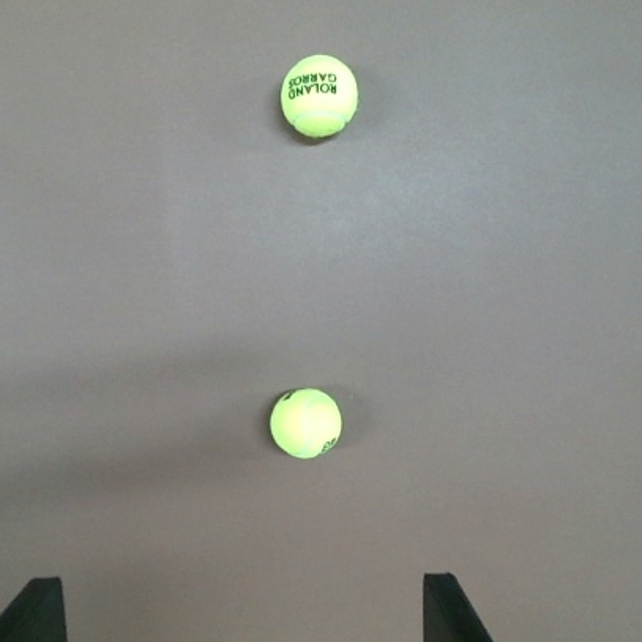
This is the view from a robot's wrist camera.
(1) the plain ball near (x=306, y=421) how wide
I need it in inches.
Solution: 2.9
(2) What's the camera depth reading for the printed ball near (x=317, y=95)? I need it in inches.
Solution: 20.7
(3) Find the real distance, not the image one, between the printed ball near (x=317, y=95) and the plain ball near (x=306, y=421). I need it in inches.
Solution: 11.5
